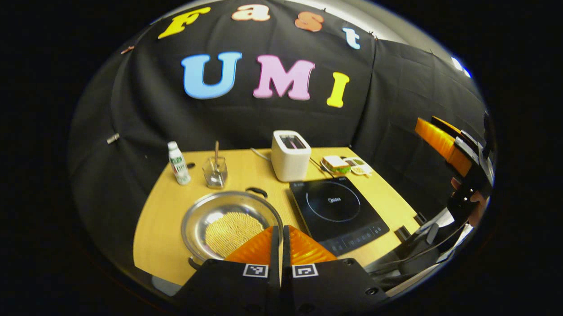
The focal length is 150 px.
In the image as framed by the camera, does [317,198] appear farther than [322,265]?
Yes

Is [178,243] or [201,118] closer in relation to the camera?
[178,243]

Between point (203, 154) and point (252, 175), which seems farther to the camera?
point (203, 154)

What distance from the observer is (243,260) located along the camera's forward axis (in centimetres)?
7.2

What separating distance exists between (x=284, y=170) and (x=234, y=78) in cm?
60.8

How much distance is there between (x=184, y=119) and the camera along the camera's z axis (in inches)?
26.25

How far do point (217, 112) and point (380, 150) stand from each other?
49.16 inches

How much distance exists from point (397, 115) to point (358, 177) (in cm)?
72.3

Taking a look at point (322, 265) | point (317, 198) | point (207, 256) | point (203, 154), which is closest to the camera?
point (322, 265)

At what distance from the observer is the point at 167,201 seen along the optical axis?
15.64 inches

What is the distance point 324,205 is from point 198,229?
39.3cm

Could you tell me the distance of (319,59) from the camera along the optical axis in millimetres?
680

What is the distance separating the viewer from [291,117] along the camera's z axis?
0.90 meters

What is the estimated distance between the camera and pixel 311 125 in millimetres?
986

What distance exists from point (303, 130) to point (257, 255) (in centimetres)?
97.1

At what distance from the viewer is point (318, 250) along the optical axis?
0.273 ft

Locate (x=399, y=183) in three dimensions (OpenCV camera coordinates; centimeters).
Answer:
(91.9, 22.3, 82.9)

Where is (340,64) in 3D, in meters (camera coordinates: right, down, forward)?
(0.394, -0.726, 0.722)

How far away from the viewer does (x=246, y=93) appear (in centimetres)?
72.4

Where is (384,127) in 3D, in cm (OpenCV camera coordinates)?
(83.5, -28.9, 93.9)

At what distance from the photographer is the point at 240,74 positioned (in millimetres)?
639

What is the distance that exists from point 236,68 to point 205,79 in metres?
0.18

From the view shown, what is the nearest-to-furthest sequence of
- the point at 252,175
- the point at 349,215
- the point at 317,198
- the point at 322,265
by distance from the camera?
the point at 322,265 < the point at 349,215 < the point at 317,198 < the point at 252,175
